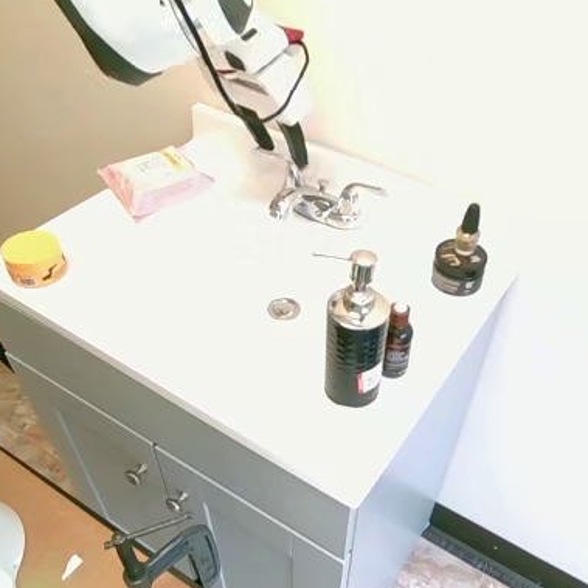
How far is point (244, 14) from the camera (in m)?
0.637
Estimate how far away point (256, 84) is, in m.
0.767
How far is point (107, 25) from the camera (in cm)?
60.9
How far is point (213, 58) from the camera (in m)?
0.742
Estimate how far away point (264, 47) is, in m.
0.706
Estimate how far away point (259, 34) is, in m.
0.714
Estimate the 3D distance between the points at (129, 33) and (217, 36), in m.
0.088
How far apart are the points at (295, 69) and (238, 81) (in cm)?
10.1
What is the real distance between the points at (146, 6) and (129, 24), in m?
0.025
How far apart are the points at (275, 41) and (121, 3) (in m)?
0.176
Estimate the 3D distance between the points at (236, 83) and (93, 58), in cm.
21.2
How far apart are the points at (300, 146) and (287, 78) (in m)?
0.123
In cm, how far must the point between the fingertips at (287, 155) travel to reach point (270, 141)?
4.2
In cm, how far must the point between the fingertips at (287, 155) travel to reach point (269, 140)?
4.3
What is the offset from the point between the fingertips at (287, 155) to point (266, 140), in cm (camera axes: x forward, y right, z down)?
1.2, -3.4, -2.7
